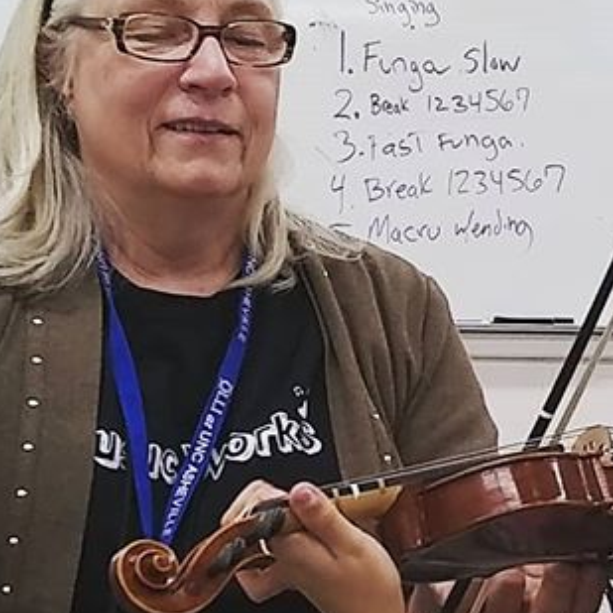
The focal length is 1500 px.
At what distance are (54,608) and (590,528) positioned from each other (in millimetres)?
430

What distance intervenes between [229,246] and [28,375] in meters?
0.24

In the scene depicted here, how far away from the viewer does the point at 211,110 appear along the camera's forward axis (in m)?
1.27

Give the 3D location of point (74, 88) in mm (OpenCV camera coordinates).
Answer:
(-199, -187, 1320)

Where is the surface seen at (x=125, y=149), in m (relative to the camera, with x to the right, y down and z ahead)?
(-0.15, -0.13, 1.29)

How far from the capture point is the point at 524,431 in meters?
2.57

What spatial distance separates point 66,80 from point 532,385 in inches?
56.1

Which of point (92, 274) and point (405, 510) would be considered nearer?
point (405, 510)

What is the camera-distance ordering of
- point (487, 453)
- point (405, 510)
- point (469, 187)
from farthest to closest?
point (469, 187) > point (487, 453) > point (405, 510)

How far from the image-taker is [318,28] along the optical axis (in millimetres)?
2553

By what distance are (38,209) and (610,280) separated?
50 centimetres

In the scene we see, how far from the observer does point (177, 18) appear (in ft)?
4.19

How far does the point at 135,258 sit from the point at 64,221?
71 millimetres

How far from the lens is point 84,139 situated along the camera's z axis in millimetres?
1326

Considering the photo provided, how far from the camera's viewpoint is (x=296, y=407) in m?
1.27

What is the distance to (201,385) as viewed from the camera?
126 centimetres

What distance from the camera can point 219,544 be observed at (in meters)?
0.89

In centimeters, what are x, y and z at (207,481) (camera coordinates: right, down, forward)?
(-8, 14, 122)

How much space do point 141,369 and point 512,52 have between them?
4.97ft

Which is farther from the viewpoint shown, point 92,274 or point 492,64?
point 492,64

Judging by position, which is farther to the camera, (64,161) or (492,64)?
(492,64)

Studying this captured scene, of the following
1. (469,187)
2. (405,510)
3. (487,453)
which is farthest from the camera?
(469,187)

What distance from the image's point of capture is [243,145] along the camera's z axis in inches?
51.3
